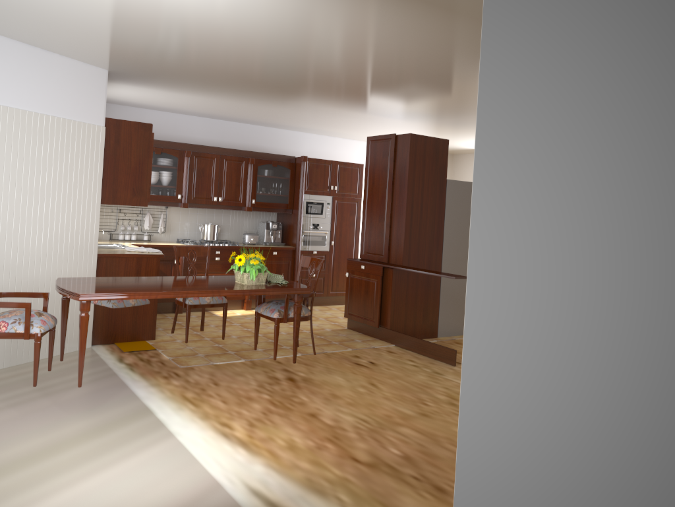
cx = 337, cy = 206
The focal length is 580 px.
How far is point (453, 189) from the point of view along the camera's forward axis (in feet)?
21.3

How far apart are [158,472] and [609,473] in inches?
80.5

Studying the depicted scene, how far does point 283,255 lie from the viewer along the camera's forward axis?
771 cm

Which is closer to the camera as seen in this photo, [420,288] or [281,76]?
[281,76]

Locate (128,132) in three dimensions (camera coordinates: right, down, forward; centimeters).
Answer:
(-192, -68, 535)

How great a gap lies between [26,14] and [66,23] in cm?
24

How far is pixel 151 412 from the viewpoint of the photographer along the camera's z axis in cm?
366

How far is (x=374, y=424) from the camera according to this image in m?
3.69

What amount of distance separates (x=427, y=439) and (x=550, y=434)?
1881 millimetres

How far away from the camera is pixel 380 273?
20.1 ft

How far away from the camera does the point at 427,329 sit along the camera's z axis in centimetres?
633

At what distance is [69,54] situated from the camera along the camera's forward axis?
4.67m

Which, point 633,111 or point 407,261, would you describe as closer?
point 633,111

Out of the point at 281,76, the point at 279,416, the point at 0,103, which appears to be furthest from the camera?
the point at 281,76

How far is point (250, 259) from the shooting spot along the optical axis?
4.31 metres

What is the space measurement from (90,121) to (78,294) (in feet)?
7.11

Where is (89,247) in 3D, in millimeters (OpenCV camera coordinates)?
(-2159, 351, 5068)

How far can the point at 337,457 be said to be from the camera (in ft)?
10.4

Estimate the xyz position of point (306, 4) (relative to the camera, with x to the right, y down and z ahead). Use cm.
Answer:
(-17, -111, 321)

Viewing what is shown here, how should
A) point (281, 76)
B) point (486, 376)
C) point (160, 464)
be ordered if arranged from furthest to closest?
1. point (281, 76)
2. point (160, 464)
3. point (486, 376)

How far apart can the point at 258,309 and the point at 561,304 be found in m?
3.06

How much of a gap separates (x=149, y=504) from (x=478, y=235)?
198 cm

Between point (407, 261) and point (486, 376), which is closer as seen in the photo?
point (486, 376)
